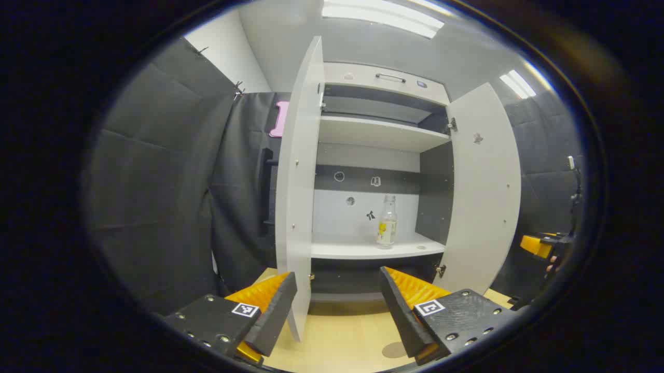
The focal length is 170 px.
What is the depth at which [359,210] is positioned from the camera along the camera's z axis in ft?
2.422

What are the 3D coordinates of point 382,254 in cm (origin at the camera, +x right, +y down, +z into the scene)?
(16.1, 23.8, 47.8)

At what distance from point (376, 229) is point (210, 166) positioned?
3.446ft

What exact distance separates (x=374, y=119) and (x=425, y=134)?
316 millimetres

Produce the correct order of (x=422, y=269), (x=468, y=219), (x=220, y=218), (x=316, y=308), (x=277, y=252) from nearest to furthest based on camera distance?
(x=277, y=252)
(x=468, y=219)
(x=316, y=308)
(x=422, y=269)
(x=220, y=218)

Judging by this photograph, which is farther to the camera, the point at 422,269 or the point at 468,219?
the point at 422,269

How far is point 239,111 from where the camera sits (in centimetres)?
96.1

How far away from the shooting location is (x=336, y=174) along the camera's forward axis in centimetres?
73.9

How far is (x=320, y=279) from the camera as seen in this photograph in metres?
0.575

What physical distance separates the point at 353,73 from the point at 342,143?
368 millimetres

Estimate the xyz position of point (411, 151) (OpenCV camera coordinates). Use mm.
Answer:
(392, -211, 738)

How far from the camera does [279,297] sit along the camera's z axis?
0.097 metres

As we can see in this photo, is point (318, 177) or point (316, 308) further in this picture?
point (318, 177)

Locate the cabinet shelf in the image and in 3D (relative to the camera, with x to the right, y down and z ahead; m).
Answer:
(363,250), at (0.104, 0.234, 0.510)

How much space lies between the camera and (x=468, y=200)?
0.391 meters

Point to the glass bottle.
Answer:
(387, 221)

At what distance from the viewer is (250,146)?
3.138 feet

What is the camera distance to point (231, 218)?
872mm

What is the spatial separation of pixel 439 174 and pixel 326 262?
667mm
